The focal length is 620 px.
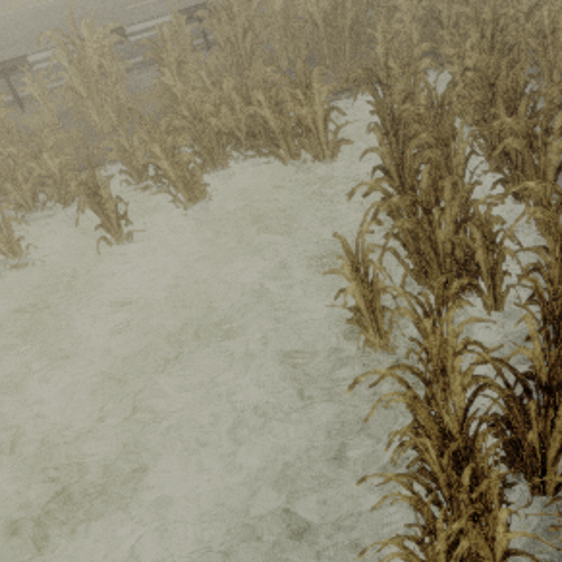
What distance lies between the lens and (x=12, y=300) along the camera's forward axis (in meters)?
9.74

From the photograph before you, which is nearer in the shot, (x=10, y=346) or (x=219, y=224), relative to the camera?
(x=10, y=346)

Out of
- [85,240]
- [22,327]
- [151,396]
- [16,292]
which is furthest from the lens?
[85,240]

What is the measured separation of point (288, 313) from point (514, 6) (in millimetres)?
6427

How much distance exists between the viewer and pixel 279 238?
9.21 metres

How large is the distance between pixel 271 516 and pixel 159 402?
89.2 inches

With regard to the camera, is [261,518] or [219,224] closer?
[261,518]

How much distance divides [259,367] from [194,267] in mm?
2595

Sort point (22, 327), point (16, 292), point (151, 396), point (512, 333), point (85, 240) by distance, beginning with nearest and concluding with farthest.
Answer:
1. point (512, 333)
2. point (151, 396)
3. point (22, 327)
4. point (16, 292)
5. point (85, 240)

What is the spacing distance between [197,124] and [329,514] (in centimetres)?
663

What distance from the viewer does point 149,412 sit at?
7.28 m

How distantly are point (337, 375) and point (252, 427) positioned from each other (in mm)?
1092

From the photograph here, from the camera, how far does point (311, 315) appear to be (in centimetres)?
768

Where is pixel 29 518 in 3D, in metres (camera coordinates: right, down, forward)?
(-2.65, 2.55, 6.57)

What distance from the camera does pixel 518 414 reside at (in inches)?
169

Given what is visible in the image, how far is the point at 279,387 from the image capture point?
693 centimetres

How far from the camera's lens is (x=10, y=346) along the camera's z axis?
888cm

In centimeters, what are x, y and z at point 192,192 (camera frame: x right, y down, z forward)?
(-131, -130, 954)

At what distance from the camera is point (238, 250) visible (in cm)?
931

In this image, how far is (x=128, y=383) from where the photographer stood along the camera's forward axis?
7.78 m

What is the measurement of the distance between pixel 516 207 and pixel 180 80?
5948 millimetres

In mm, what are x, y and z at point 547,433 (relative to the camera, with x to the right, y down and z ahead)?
(1936, 1114, 4292)
